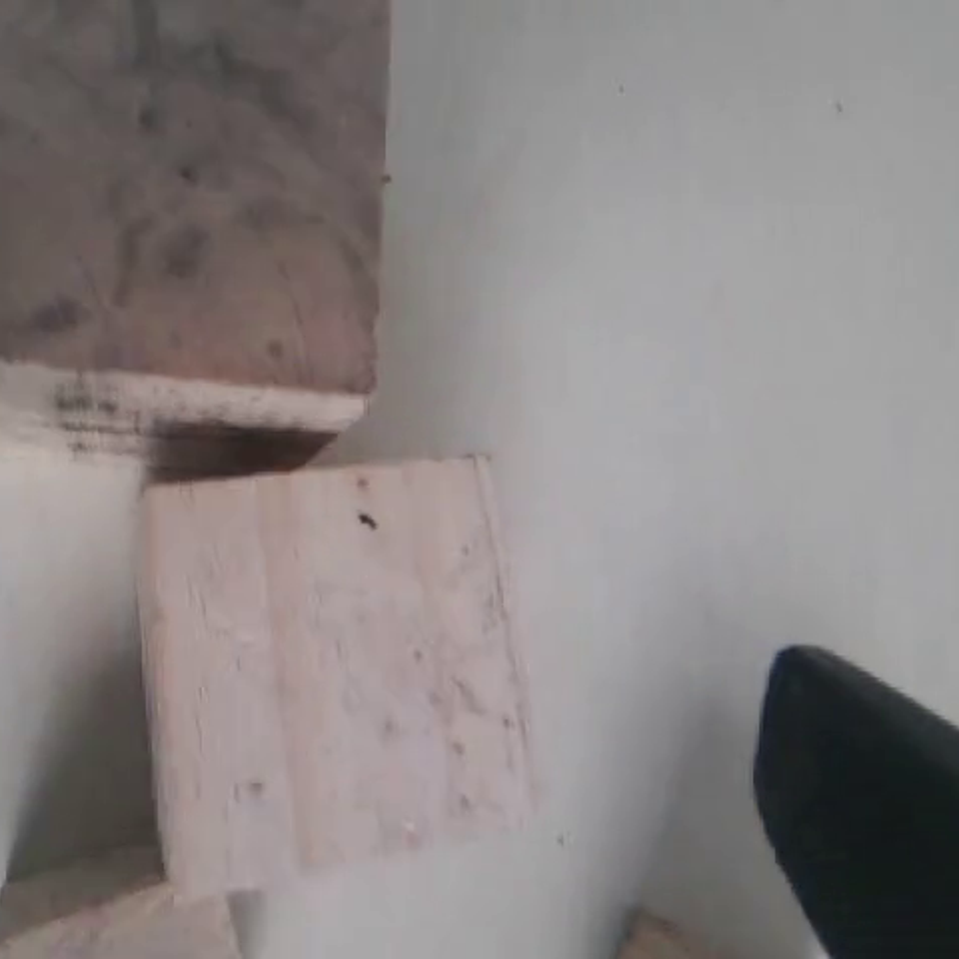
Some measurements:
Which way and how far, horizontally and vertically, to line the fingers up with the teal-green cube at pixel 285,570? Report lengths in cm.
no teal-green cube visible
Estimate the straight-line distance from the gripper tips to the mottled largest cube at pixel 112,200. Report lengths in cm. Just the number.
8.1
